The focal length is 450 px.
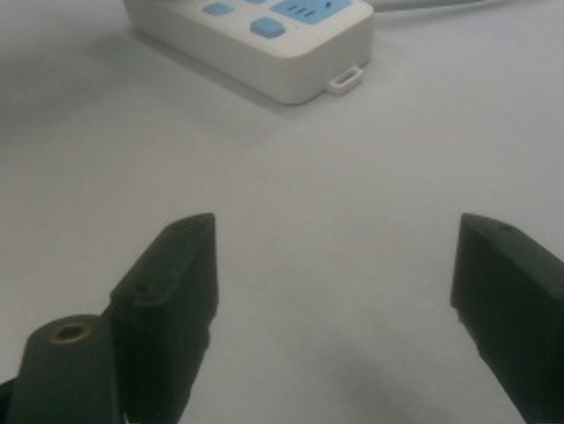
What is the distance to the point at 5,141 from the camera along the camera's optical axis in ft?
0.782

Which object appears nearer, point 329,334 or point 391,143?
point 329,334

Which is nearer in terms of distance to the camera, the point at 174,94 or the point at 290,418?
the point at 290,418

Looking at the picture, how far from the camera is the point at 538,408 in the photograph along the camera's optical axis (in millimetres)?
71

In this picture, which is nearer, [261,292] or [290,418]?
[290,418]

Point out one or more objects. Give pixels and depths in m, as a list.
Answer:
- strip (259, 32): 0.232 m

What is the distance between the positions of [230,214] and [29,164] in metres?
0.111

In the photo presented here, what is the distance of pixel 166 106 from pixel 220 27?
0.167 ft

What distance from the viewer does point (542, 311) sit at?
0.227 ft

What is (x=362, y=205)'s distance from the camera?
0.612ft

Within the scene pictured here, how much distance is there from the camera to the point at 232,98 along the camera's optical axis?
24.7cm

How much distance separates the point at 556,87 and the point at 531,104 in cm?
2.2

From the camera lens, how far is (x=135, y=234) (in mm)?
188

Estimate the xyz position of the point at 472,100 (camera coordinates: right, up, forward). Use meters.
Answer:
(0.097, 0.057, 0.226)

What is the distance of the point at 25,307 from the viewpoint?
0.169m

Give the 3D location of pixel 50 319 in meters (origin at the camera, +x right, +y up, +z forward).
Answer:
(-0.084, -0.039, 0.164)

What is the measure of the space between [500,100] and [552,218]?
0.079 m

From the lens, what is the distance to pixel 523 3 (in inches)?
11.42
